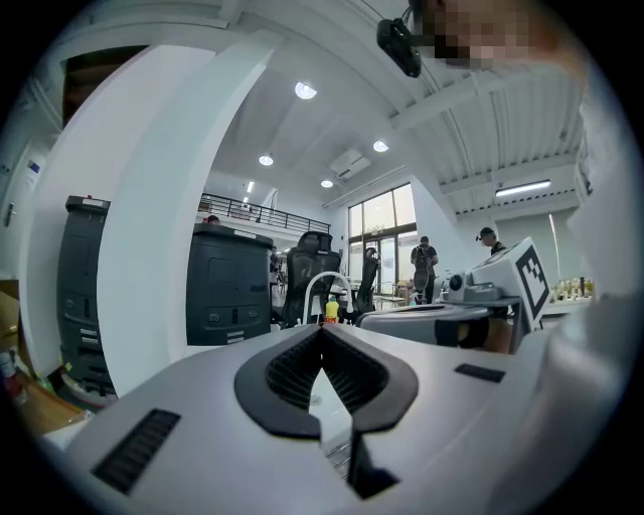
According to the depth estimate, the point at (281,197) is six hundred forty-one centimetres from the camera.
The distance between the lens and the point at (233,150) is four hundred thirty-two centimetres.
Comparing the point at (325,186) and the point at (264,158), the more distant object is the point at (325,186).
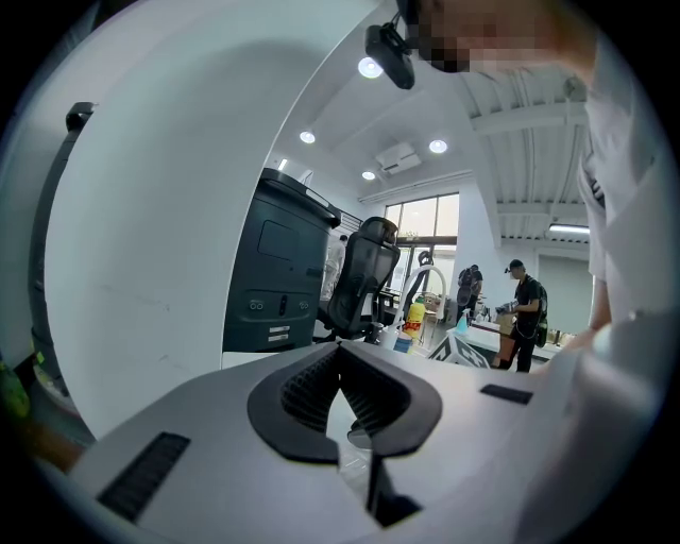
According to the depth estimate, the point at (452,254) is four hundred forty-six centimetres from the camera.
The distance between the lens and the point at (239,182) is twenty-nine centimetres.
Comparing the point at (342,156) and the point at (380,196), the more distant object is the point at (380,196).
